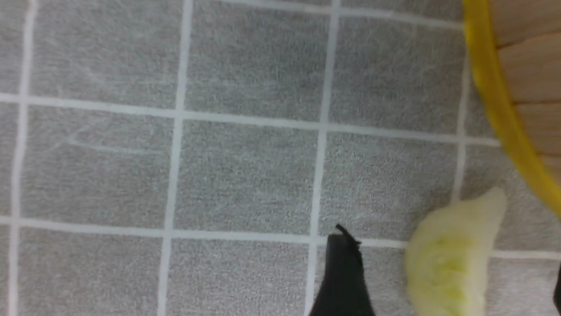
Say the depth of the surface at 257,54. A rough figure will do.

about 16 centimeters

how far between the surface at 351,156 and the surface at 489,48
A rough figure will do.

about 6 centimeters

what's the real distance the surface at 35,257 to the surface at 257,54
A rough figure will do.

about 10 centimeters

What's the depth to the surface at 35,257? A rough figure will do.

about 15 centimeters

